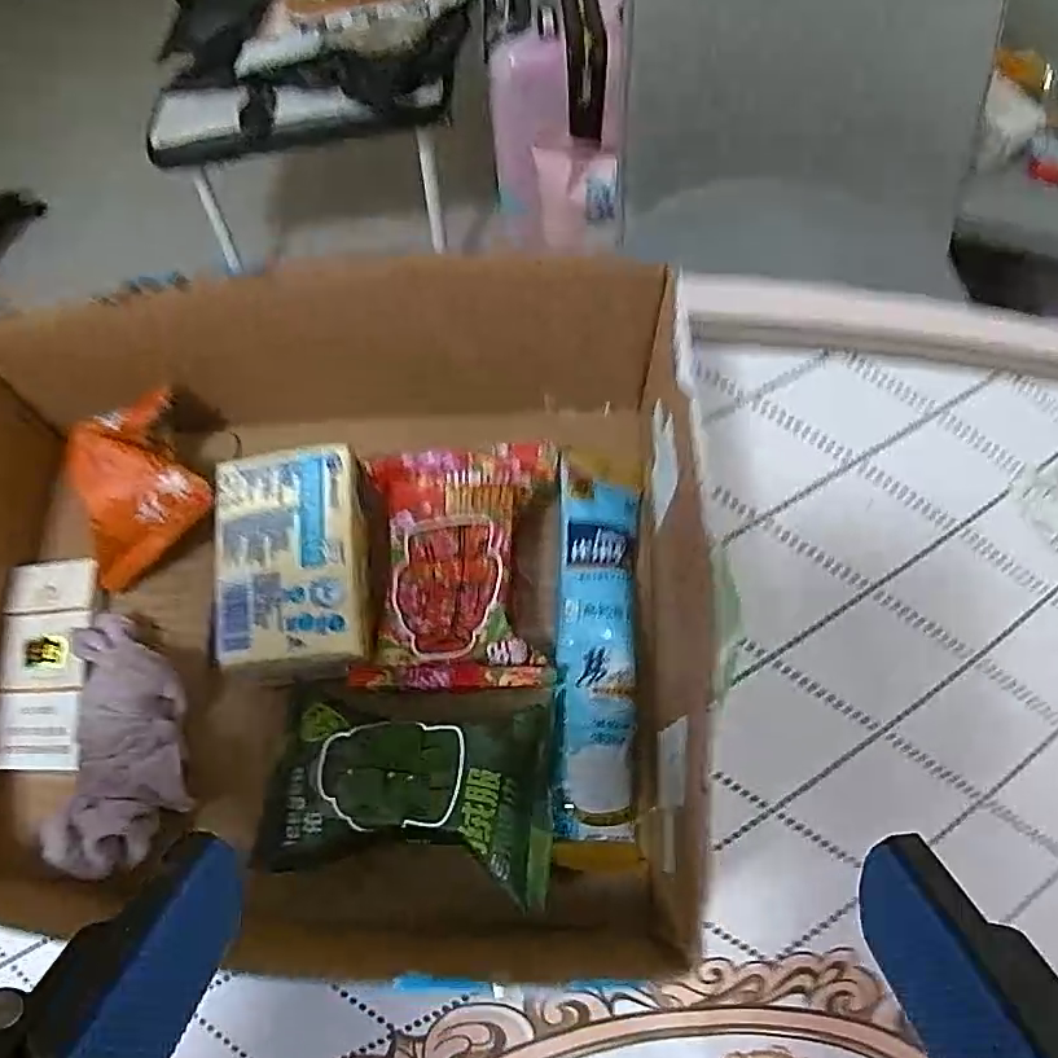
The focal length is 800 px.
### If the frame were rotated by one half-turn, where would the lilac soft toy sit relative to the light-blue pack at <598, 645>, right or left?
right

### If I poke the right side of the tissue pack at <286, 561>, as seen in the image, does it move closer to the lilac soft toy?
yes

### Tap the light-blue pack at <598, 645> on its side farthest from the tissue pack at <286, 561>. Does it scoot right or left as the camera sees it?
left

